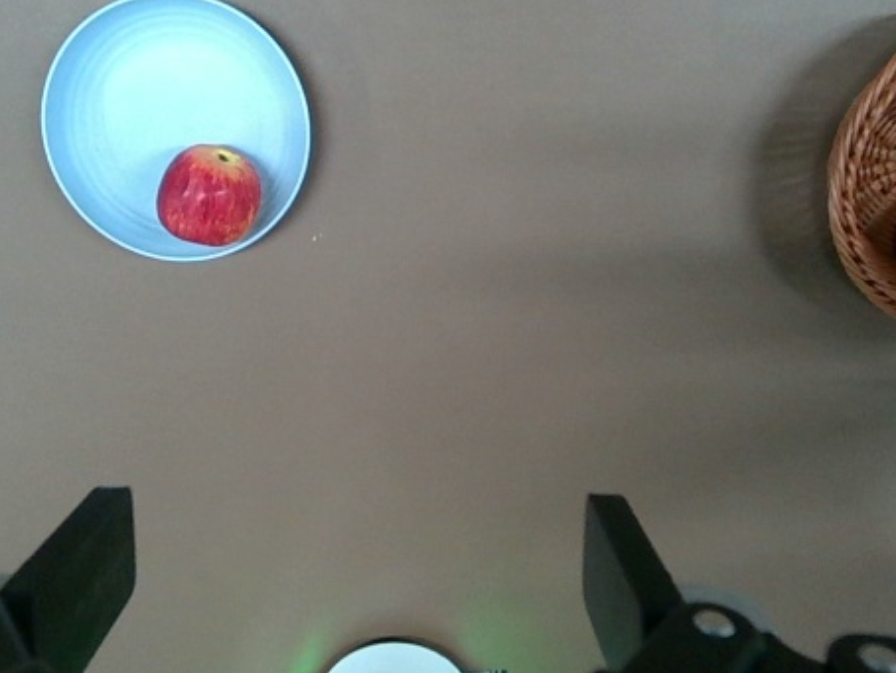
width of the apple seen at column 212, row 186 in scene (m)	0.070
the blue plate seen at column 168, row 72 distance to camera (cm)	57.0
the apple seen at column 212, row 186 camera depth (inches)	21.1
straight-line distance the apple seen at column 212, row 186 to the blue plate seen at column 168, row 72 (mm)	104
